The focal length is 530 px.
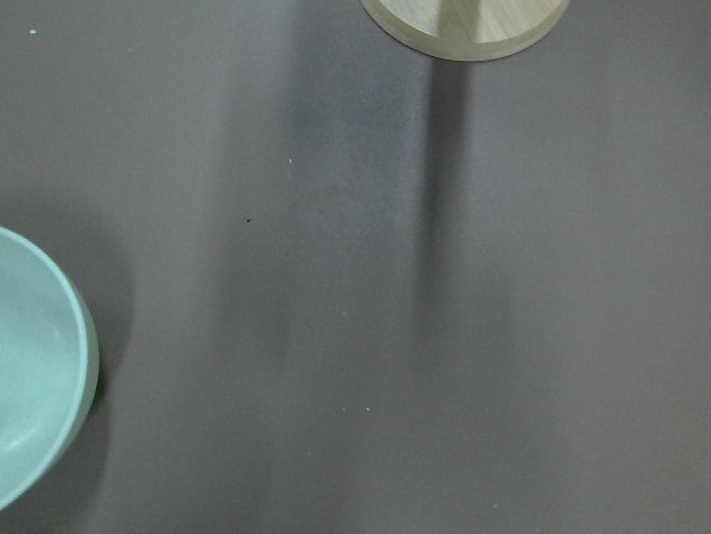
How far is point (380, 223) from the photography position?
1.021 ft

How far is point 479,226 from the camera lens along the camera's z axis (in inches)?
12.34

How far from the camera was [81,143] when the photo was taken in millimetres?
314

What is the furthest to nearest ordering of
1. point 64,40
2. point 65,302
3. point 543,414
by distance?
point 64,40
point 543,414
point 65,302

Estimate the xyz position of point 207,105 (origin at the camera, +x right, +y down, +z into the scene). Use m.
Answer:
(-0.090, -0.098, 0.323)

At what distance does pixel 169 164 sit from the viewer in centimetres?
31.4

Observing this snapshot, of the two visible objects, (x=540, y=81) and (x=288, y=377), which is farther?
(x=540, y=81)

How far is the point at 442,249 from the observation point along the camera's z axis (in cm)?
30.9

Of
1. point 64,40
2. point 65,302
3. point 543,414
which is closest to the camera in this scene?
point 65,302

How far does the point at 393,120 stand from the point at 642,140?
156 mm

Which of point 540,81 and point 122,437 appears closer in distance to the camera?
point 122,437

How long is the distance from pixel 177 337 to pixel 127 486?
8.0 cm

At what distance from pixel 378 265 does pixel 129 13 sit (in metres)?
0.226

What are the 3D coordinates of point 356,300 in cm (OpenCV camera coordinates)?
(0.0, 1.9, 30.1)

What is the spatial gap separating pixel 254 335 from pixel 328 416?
0.060 m

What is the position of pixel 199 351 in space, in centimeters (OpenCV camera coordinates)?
(-8.6, 4.7, 29.1)

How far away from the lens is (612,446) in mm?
290

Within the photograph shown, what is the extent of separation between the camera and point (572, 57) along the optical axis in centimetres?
34.1

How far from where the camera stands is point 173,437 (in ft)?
0.923

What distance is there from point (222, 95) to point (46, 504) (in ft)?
0.810

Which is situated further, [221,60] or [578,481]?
[221,60]

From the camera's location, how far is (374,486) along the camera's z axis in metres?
0.280

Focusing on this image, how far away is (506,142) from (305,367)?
0.182m
